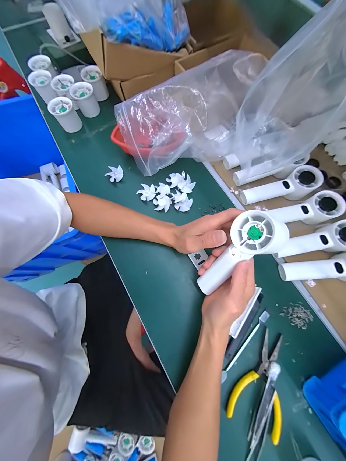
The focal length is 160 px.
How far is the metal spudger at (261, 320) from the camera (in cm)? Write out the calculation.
Edges: (267, 312), (221, 380)
Real span across the line of sight ≈ 15.1 cm
Apparent span = √((267 − 221)² + (380 − 312)²) = 82 px
Depth = focal length × real span / apparent span = 160 × 15.1 / 82 = 29.5 cm
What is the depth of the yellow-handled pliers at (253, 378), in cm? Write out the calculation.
Edges: (278, 335), (277, 445)
Real span across the line of sight ≈ 18.7 cm
Apparent span = √((278 − 277)² + (445 − 335)²) = 110 px
Depth = focal length × real span / apparent span = 160 × 18.7 / 110 = 27.2 cm
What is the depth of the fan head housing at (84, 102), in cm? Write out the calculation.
Edges: (78, 82), (91, 118)
Real span across the line of sight ≈ 10.2 cm
Apparent span = √((91 − 78)² + (118 − 82)²) = 38 px
Depth = focal length × real span / apparent span = 160 × 10.2 / 38 = 42.9 cm
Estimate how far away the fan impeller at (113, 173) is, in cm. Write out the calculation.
Edges: (104, 175), (123, 175)
Real span across the line of sight ≈ 4.7 cm
Apparent span = 123 − 104 = 19 px
Depth = focal length × real span / apparent span = 160 × 4.7 / 19 = 39.6 cm
